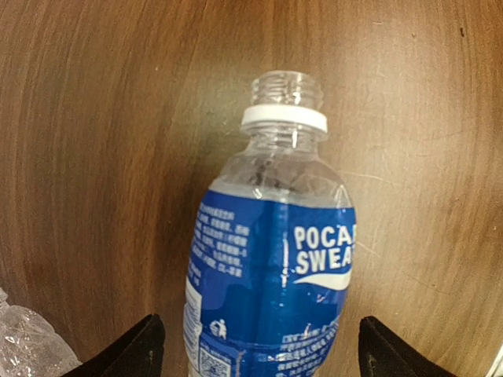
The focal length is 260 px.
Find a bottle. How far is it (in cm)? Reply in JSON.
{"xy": [273, 247], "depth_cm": 7.2}
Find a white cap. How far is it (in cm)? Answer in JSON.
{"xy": [268, 111], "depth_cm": 8.6}
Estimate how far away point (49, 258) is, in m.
0.132
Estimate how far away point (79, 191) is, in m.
0.128
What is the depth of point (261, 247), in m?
0.072
